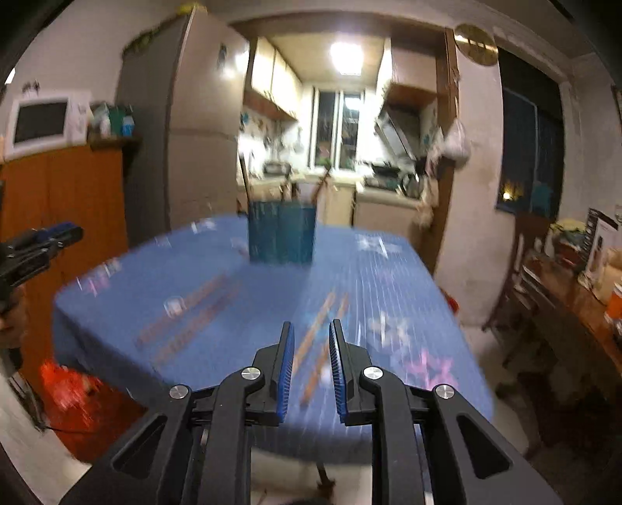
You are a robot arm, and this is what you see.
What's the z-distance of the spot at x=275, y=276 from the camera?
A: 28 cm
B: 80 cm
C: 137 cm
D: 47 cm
D
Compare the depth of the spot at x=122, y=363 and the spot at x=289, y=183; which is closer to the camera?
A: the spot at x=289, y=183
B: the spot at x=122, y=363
B
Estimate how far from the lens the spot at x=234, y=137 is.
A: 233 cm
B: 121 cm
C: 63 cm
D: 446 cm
B
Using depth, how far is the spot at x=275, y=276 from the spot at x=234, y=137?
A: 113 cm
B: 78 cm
A
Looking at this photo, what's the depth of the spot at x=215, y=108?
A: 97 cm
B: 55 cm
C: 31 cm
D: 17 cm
A
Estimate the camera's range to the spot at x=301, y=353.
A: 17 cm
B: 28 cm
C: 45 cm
B
